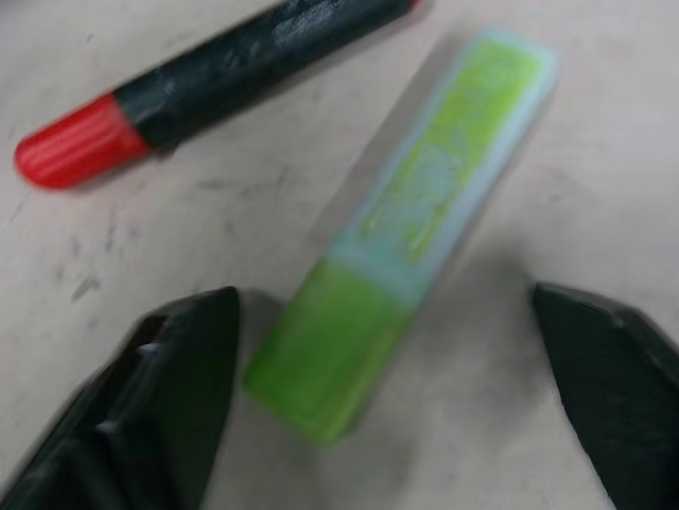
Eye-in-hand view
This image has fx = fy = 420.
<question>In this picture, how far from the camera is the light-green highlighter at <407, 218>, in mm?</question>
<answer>I'd estimate 96 millimeters.</answer>
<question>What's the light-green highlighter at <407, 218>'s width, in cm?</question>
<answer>It measures about 2.3 centimeters.</answer>
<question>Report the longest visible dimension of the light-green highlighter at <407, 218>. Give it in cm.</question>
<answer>close to 10.8 centimeters</answer>
